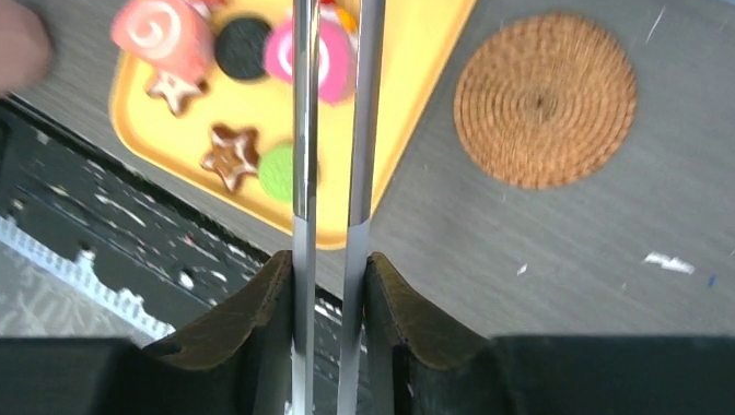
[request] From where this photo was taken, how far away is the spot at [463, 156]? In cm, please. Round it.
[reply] 33 centimetres
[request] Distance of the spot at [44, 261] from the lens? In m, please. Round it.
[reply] 0.43 metres
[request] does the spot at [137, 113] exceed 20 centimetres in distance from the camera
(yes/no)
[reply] yes
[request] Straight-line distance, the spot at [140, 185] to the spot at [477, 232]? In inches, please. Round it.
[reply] 11 inches
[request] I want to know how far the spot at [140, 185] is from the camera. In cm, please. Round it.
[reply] 39 centimetres
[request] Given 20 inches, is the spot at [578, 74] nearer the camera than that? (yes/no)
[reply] yes
